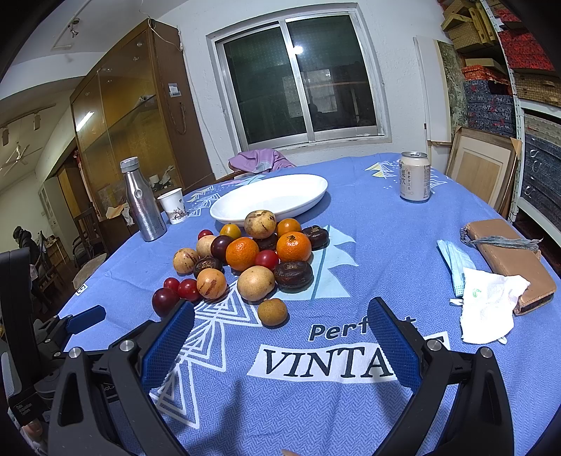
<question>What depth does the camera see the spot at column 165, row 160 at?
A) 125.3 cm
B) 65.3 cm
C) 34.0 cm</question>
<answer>A</answer>
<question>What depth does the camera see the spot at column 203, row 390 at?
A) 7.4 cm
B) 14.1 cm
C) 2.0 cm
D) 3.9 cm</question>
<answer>B</answer>
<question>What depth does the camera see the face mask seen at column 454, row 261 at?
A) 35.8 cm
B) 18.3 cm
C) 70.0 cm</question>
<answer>B</answer>
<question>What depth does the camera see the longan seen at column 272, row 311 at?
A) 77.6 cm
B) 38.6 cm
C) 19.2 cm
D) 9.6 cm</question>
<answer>C</answer>
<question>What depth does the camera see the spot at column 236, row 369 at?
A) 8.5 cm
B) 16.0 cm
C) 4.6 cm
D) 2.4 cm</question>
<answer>B</answer>
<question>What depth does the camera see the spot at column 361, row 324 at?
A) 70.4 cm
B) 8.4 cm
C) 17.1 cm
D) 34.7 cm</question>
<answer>C</answer>
